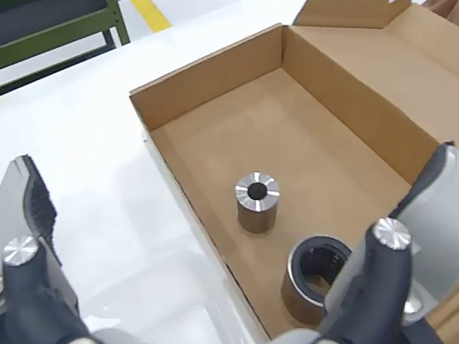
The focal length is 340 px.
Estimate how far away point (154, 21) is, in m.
1.708
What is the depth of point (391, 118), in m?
0.321
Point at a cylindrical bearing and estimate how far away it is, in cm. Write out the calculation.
Pixel: (255, 190)
Endpoints: (257, 172), (257, 233)
Span in the image = 233 - 172 = 61 px
Actual span: about 5.8 cm
Distance = focal length * actual span / span in the image = 340 * 5.8 / 61 = 32.3 cm
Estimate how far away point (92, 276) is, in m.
0.316
